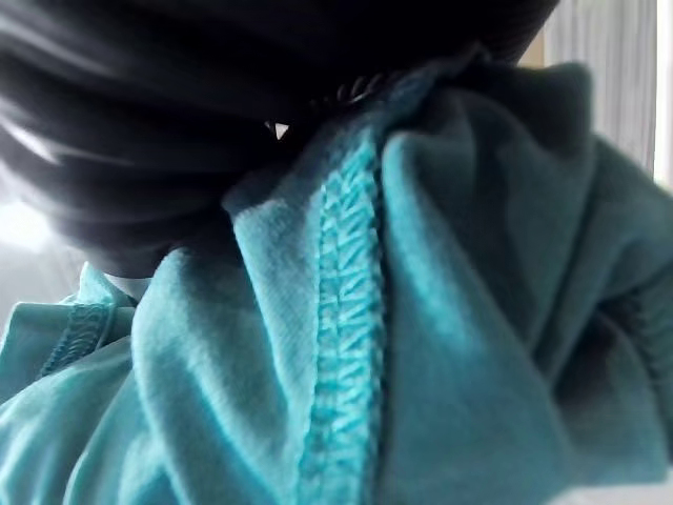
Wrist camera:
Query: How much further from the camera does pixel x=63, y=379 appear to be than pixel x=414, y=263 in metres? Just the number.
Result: 0.032
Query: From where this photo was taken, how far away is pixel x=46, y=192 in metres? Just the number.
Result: 0.054
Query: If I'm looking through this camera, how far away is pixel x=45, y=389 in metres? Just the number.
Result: 0.076
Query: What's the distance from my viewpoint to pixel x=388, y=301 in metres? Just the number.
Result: 0.044
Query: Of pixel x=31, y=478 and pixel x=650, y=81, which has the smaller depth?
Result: pixel x=31, y=478
